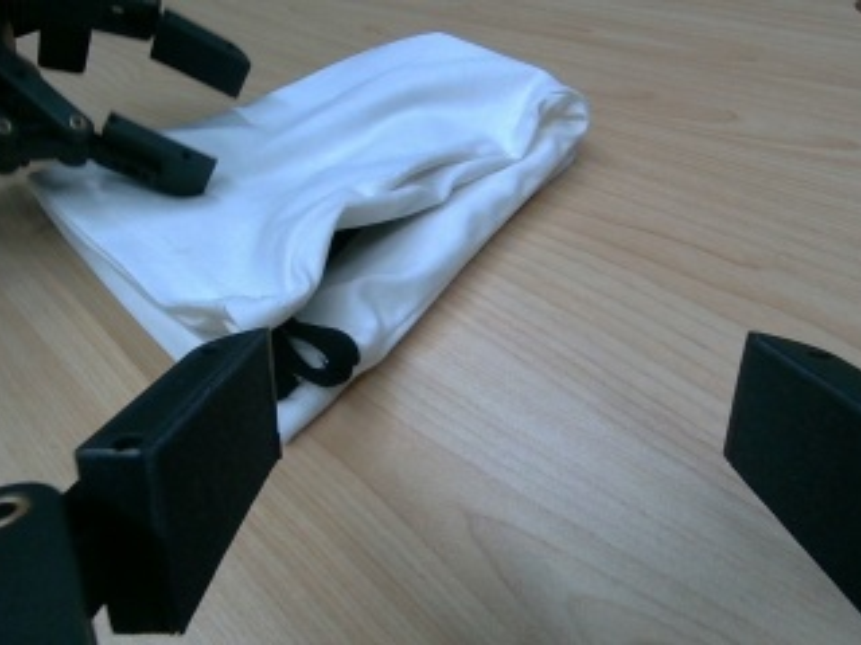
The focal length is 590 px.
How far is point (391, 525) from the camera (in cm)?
14.7
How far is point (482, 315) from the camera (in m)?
0.195
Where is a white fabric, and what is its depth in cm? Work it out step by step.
Location: (418, 135)
Endpoints: (122, 301), (584, 130)
Size in the image = sqrt((584 - 122)^2 + (301 - 130)^2) = 493 px
Physical size ≈ 18.7 cm
Distance from the camera = focal length * physical size / size in the image = 590 * 18.7 / 493 = 22.4 cm
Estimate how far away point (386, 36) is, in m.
0.386
